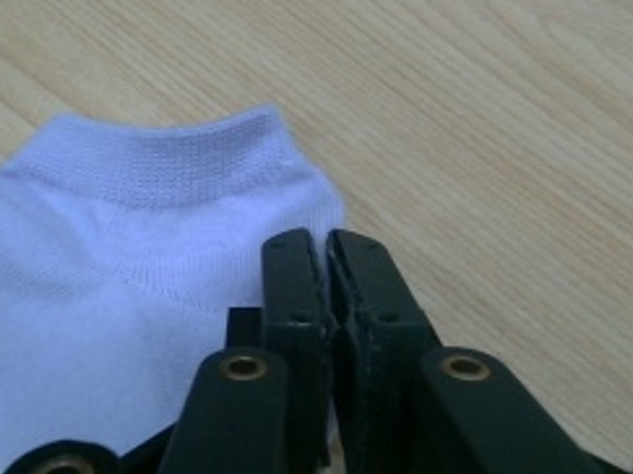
Seen from the camera, the spot at (204, 162) lies at a depth of 11 cm.
The actual distance between the spot at (300, 319) and the spot at (558, 233) is close to 7 cm.
The spot at (558, 233) is at a depth of 12 cm.
The spot at (470, 37) has a depth from the camera of 15 cm.
The spot at (428, 204) sits 13 cm from the camera.
